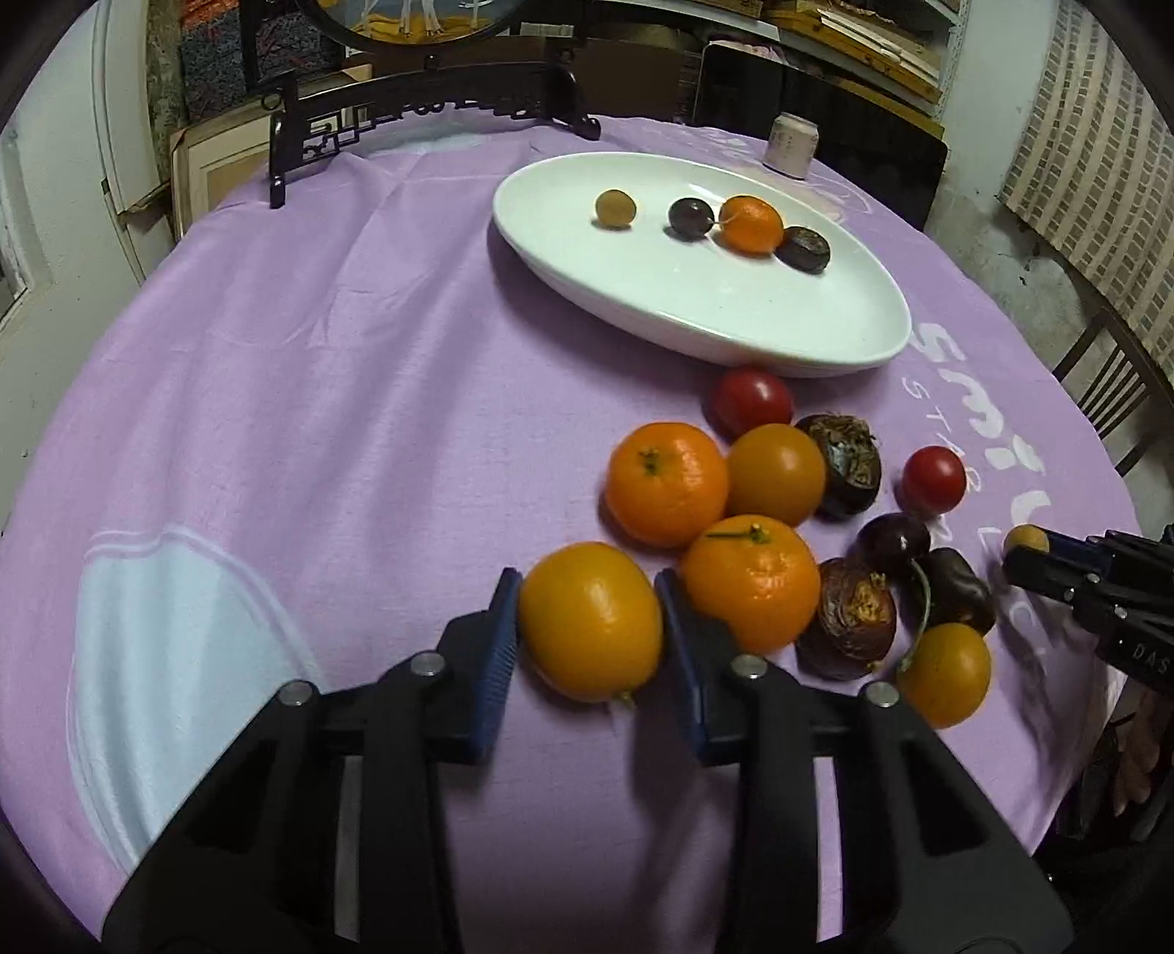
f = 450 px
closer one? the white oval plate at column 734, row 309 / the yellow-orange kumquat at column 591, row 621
yellow-orange kumquat

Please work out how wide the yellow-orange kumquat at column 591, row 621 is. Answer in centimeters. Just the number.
3.4

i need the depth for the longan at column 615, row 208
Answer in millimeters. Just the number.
245

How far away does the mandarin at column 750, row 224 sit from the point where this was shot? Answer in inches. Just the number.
9.6

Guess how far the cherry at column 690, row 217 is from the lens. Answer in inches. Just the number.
9.7

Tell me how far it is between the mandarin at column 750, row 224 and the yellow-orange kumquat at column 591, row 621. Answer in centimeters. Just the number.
26.1

